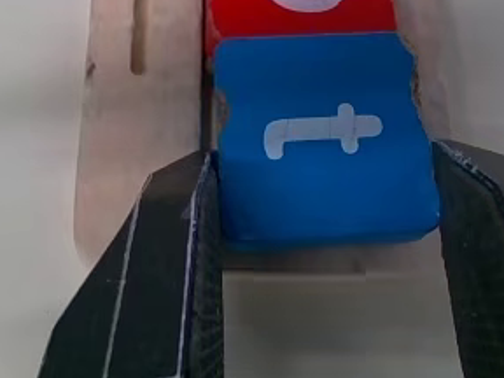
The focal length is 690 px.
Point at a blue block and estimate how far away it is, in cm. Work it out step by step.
Position in the image: (326, 149)
Opposite edges: (320, 35), (333, 242)
Apparent size = sqrt((333 - 320)**2 + (242 - 35)**2) = 207 px
Real size ~ 3.1 cm
Distance = focal length * real size / apparent size = 690 * 3.1 / 207 = 10.3 cm
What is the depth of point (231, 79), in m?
0.106
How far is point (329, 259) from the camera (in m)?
0.106
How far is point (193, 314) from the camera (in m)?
0.065
